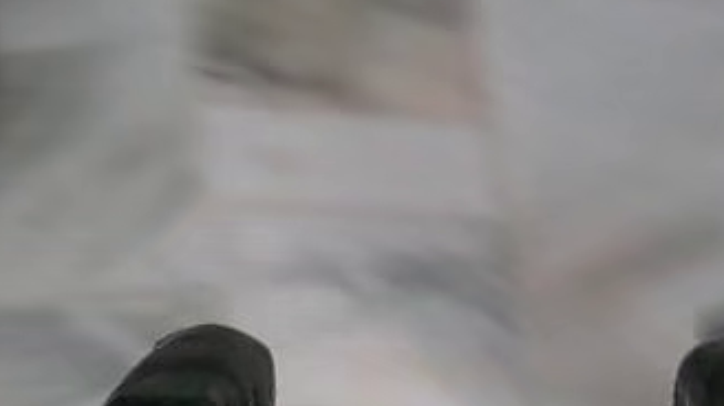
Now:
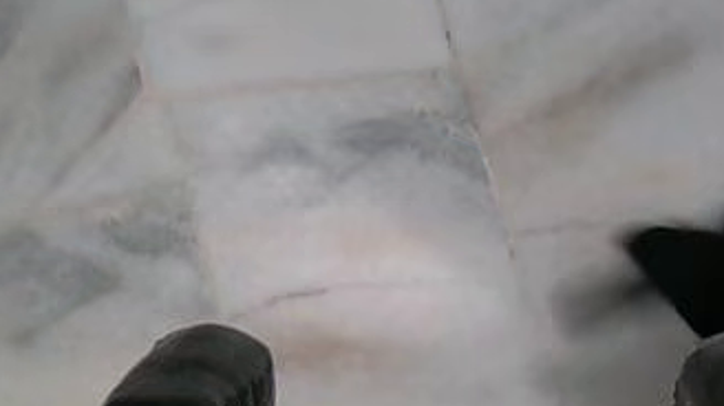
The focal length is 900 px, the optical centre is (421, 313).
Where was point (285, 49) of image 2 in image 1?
[339, 177]
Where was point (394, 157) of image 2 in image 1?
[428, 297]
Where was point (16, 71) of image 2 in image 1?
[78, 158]
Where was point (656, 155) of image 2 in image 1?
[683, 334]
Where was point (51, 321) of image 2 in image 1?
[64, 404]
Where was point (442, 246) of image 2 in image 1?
[463, 390]
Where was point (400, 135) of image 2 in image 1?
[437, 276]
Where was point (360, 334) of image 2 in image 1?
out of view
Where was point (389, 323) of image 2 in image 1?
out of view
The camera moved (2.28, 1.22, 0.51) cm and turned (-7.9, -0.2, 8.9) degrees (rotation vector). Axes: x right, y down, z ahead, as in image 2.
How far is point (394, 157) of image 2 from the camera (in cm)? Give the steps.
Match in image 1: (428, 297)
Lens distortion: small
Without the rotation = (428, 297) rotated by (7.9, 0.2, -8.9) degrees = (419, 171)
Parallax in x = 419 − 394 = 25 px
Pixels from centre = 419 − 421 = -2 px
Depth = (focal length × move right − pixels from centre × move ahead) / parallax = (900 × 2.28 − (-2) × 0.51) / 25 = (2052 − (-1.02)) / 25 = 2053.02 / 25 = 82.1 cm
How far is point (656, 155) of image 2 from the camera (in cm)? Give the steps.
Match in image 1: (683, 334)
Lens distortion: small
Without the rotation = (683, 334) rotated by (7.9, 0.2, -8.9) degrees = (679, 168)
Parallax in x = 679 − 656 = 23 px
Pixels from centre = 679 − 421 = 258 px
Depth = (focal length × move right − pixels from centre × move ahead) / parallax = (900 × 2.28 − 258 × 0.51) / 23 = (2052 − 131.58) / 23 = 1920.42 / 23 = 83.5 cm
